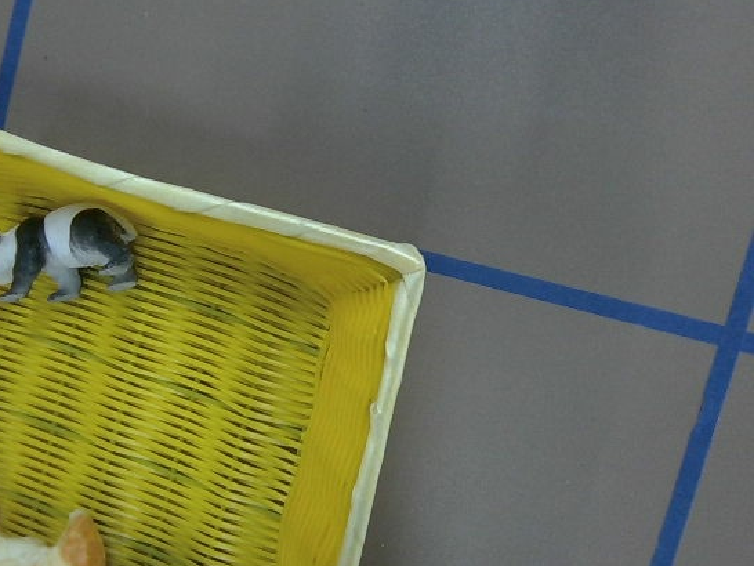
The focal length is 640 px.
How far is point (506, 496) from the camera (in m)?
0.33
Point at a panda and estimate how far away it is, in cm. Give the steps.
Pixel: (78, 236)
Opposite edges: (45, 216), (61, 300)
Size in pixels = √((61 - 45)² + (300 - 216)²) = 86 px
True size ≈ 4.5 cm
Depth = focal length × true size / size in pixels = 640 × 4.5 / 86 = 33.5 cm
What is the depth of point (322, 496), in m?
0.30
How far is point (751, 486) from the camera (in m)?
0.31
